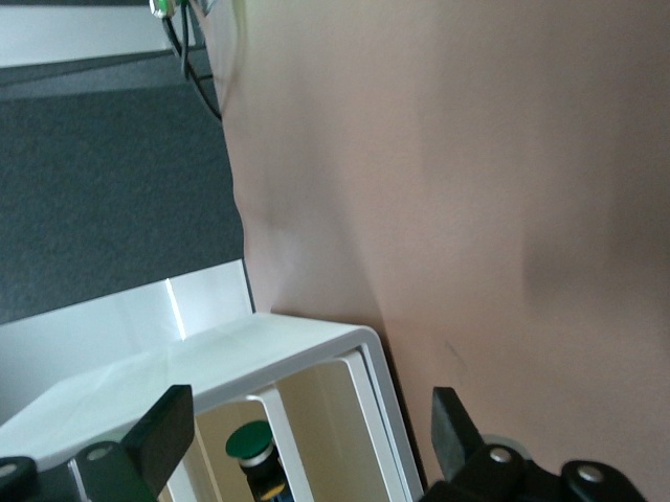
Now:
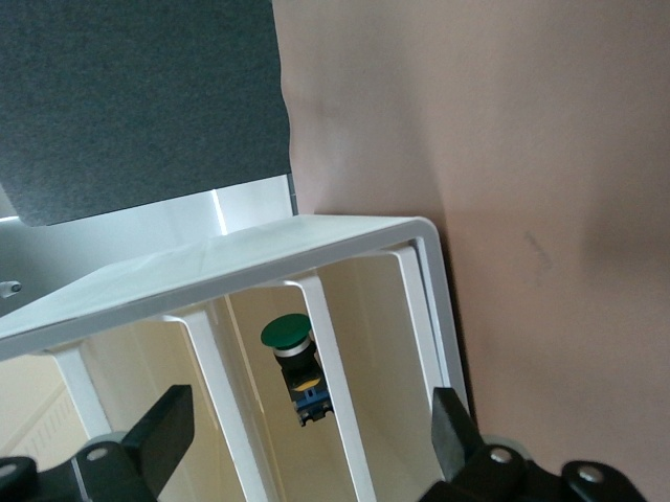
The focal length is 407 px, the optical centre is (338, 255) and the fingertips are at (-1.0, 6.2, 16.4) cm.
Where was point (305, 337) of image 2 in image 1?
[268, 444]
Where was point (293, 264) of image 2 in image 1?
[254, 380]
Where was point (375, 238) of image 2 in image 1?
[326, 349]
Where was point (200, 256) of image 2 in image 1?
[163, 371]
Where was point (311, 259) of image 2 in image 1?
[270, 375]
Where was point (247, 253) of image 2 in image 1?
[211, 368]
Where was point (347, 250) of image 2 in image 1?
[302, 361]
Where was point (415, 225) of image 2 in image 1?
[359, 333]
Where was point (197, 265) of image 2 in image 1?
[162, 383]
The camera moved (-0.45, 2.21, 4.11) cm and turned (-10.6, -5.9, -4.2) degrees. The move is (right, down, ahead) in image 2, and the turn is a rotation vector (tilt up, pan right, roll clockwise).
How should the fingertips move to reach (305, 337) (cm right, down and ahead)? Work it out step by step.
In image 1: (268, 444)
Lens distortion: small, but the point shifts too little to triangulate reliably
Estimated depth: about 28.2 cm
Right of the camera = (x - centre x) * depth / focal length = (305 - 338) * 28.2 / 407 = -2.3 cm
Down from the camera = (y - centre y) * depth / focal length = (337 - 255) * 28.2 / 407 = 5.7 cm
From the fingertips = (right, down, depth) - fingertips = (-2.3, 5.7, 28.2) - (-1.0, 6.2, 16.4) = (-1.3, -0.5, 11.8) cm
Is that point where the fingertips would close? no
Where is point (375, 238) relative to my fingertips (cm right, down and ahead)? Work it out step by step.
In image 1: (326, 349)
Lens distortion: small
With the camera's turn undone = (326, 349) rotated by (10.6, 5.9, 4.2) degrees = (364, 273)
Shift in y = 273 - 238 = 35 px
Pixels from centre = 273 - 255 = 18 px
Depth = (focal length * move down - pixels from centre * move ahead) / shift = (407 * 2.21 - 18 * 4.11) / 35 = (899.47 - 73.98) / 35 = 825.49 / 35 = 23.6 cm
Right of the camera = (x - centre x) * depth / focal length = (375 - 338) * 23.6 / 407 = 2.1 cm
Down from the camera = (y - centre y) * depth / focal length = (238 - 255) * 23.6 / 407 = -1.0 cm
From the fingertips = (right, down, depth) - fingertips = (2.1, -1.0, 23.6) - (-1.0, 6.2, 16.4) = (3.1, -7.2, 7.2) cm
Is that point where the fingertips would close? no
